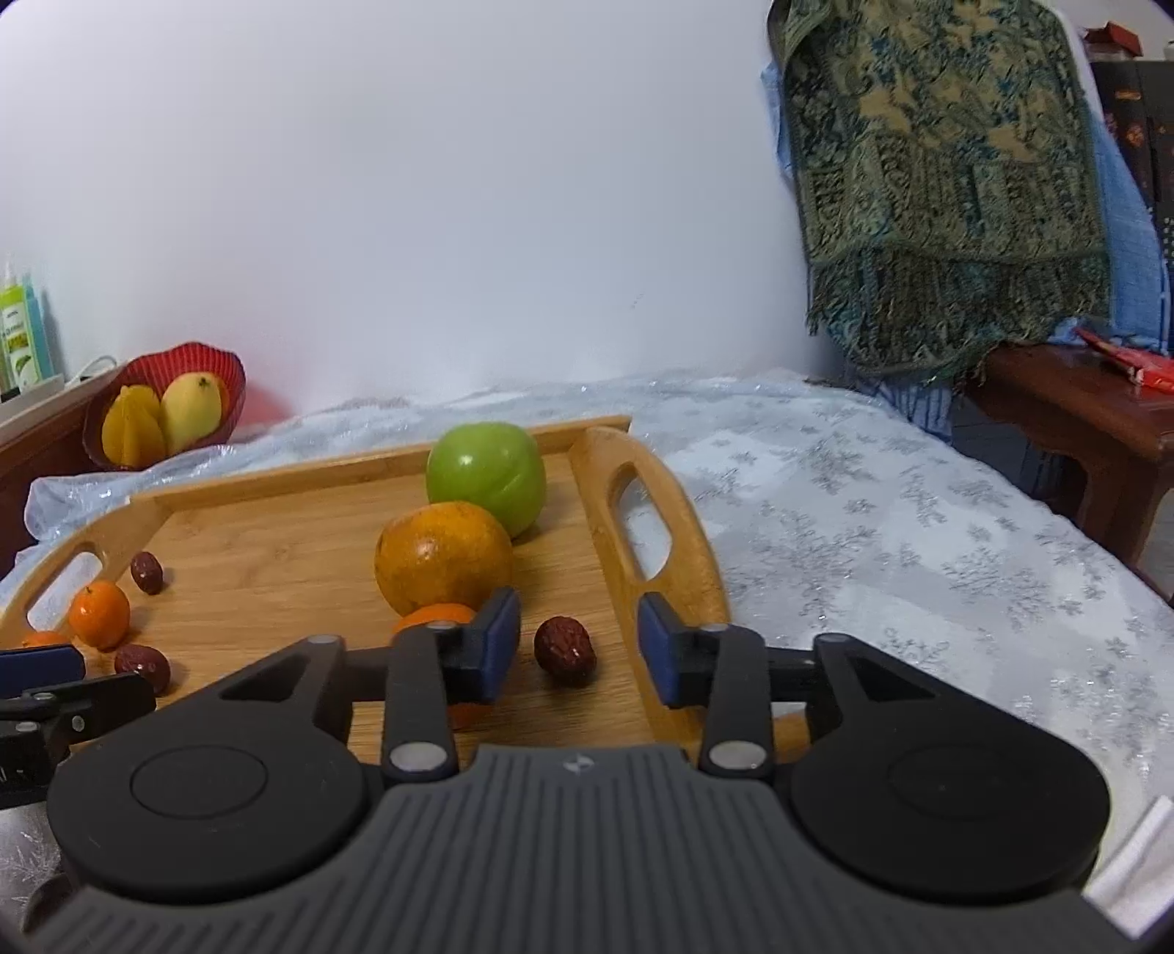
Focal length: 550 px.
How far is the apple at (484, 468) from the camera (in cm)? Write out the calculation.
Actual span ≈ 5.7 cm
Endpoints: (433, 446), (545, 495)
Apparent span = √((545 - 433)² + (495 - 446)²) = 122 px
Depth = focal length · actual span / apparent span = 550 · 5.7 / 122 = 25.7 cm
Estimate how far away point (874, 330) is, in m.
0.502
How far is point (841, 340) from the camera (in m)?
0.511
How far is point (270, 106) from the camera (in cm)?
49.0
